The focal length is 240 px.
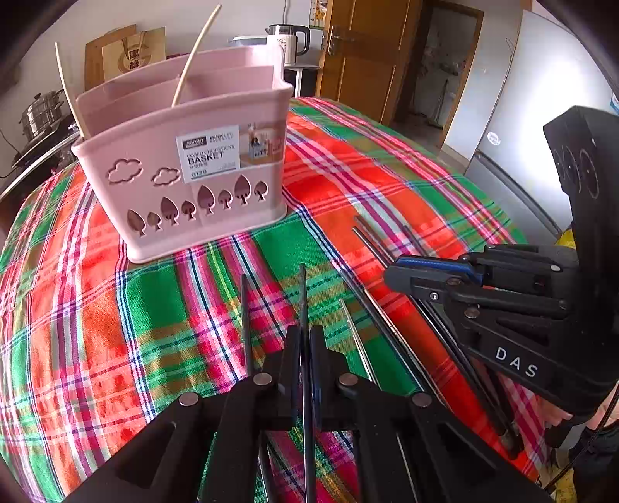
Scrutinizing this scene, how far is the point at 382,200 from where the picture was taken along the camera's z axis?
226mm

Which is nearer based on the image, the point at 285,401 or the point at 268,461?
the point at 285,401

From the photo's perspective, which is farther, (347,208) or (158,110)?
(347,208)

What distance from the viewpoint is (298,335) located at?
109mm

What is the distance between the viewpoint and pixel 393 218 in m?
0.21

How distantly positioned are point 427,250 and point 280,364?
0.559ft

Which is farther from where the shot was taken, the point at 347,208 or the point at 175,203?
the point at 347,208

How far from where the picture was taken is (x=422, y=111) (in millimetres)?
2682

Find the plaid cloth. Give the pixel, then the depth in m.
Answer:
(116, 310), 0.131 m

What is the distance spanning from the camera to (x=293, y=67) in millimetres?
828

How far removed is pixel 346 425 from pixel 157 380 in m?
0.11

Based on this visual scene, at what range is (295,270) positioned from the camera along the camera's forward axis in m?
0.17

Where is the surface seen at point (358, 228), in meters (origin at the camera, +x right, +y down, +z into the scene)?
(0.044, -0.036, 0.199)

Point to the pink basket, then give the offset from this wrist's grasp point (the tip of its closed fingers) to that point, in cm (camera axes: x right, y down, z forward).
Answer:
(186, 155), offset (-7.4, -10.5, -1.1)

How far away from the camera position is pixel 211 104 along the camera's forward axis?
0.329 feet

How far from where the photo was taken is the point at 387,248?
190 millimetres

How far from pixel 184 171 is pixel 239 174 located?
3.9 cm

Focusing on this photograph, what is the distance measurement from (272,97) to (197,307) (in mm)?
141

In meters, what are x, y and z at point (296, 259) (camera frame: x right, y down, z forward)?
(-0.007, -0.008, 0.175)
